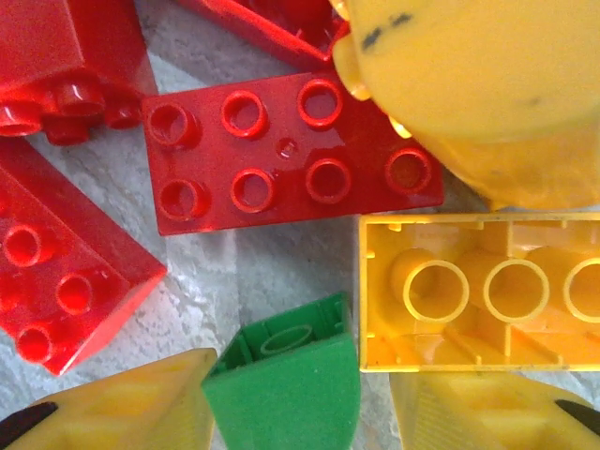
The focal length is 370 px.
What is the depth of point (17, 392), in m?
0.111
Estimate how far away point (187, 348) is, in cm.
10.5
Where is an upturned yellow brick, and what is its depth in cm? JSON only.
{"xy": [478, 290], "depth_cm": 7.9}
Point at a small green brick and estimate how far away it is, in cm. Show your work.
Position in the image: (281, 375)
Opposite edges: (206, 395), (358, 368)
Size in pixels = sqrt((358 - 206)**2 + (395 - 368)**2) = 154 px
Actual size ~ 3.1 cm
Depth = focal length * actual size / size in pixels = 370 * 3.1 / 154 = 7.4 cm
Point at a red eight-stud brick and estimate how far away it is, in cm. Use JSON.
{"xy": [290, 164], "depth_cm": 8.0}
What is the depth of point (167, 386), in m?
0.070
